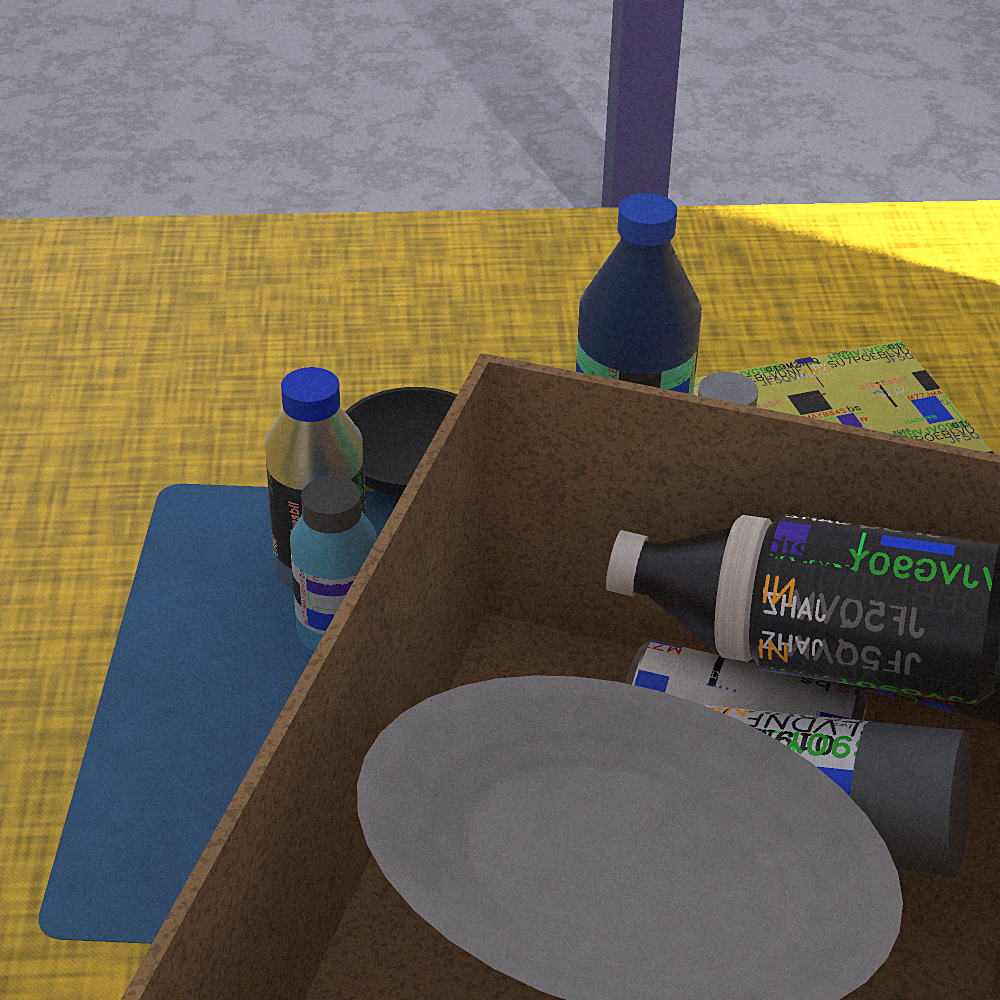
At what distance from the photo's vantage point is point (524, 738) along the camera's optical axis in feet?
2.524

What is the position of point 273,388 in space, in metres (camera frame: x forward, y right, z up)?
(1.174, -0.141, 0.070)

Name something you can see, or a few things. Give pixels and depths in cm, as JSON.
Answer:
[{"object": "bottle", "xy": [327, 552], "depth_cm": 95.0}]

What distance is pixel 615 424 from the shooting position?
2.981ft

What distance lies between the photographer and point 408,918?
86.0 centimetres

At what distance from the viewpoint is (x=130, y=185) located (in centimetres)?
253.0

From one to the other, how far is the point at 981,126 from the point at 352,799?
83.13 inches

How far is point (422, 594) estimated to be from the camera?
87.9 centimetres

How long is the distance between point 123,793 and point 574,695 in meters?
0.257

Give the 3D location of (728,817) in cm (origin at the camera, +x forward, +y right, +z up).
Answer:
(75.7, 9.2, -12.8)

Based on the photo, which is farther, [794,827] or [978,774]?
[978,774]

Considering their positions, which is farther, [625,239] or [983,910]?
[625,239]

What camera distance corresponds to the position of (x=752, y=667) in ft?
2.913

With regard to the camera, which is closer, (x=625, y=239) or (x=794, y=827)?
(x=794, y=827)

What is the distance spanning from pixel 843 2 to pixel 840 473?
7.480ft

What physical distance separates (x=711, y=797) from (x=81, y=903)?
11.99 inches

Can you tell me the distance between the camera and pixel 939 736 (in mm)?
774

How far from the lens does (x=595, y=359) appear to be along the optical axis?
39.21 inches
